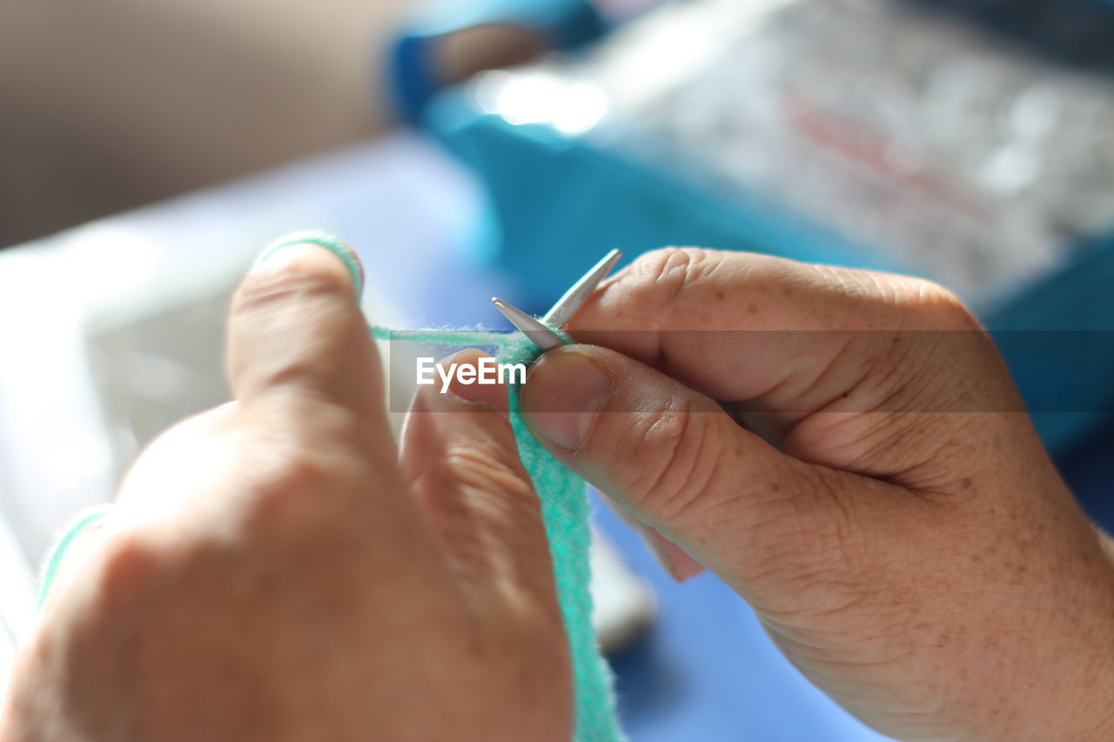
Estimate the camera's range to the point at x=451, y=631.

19.0 centimetres

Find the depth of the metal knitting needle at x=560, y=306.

25.2 centimetres

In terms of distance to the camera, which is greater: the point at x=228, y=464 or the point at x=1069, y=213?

The point at x=1069, y=213

